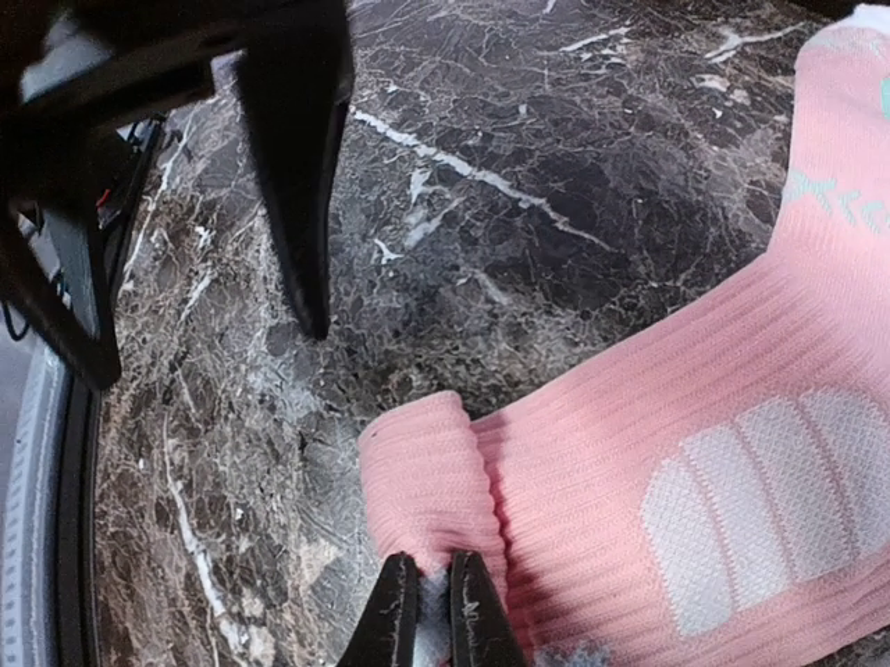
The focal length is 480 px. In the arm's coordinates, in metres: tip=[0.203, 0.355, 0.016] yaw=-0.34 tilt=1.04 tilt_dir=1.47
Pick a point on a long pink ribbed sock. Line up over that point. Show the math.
Long pink ribbed sock: at (677, 506)
Where the gripper would land: (434, 576)
Offset right in the picture: about 0.053 m
Offset up in the picture: about 0.010 m
Picture right, in the arm's axes = (cos(yaw), sin(yaw)) = (cos(-0.34), sin(-0.34)) = (0.943, -0.333)
Picture up, in the arm's axes = (-sin(yaw), cos(yaw)) = (0.333, 0.943)
Move = offset right * picture right + offset up * picture up = 0.053 * (0.943, -0.333) + 0.010 * (0.333, 0.943) = (0.053, -0.008) m
New position = tip + move = (0.203, 0.355) + (0.053, -0.008) = (0.256, 0.347) m
Distance to move = sqrt(0.053^2 + (-0.008)^2) = 0.054 m
Already lined up (within 0.02 m)? 0.054 >= 0.02, so no
